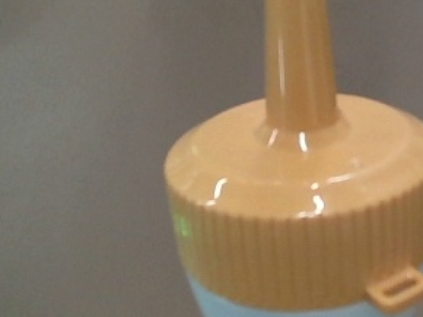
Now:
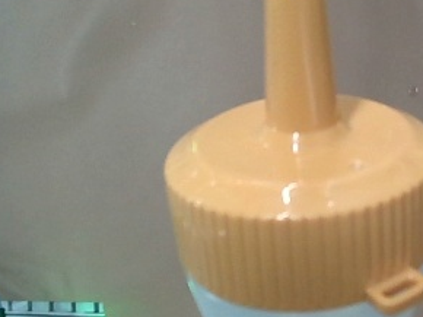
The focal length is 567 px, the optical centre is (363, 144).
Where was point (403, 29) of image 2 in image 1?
hidden
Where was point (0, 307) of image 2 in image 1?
out of view
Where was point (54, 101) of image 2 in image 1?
out of view
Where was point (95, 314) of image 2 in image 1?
out of view
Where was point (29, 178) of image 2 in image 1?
out of view
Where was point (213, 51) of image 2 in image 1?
[89, 70]
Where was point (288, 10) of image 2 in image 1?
moved
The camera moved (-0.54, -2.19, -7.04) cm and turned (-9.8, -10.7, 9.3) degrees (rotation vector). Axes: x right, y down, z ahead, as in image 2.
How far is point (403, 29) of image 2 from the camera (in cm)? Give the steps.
Same point in image 1: hidden, so can't triangulate
Estimated depth ≈ 49.0 cm
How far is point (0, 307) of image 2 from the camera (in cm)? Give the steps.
Same point in image 1: out of view, so can't triangulate
Estimated depth ≈ 70.8 cm
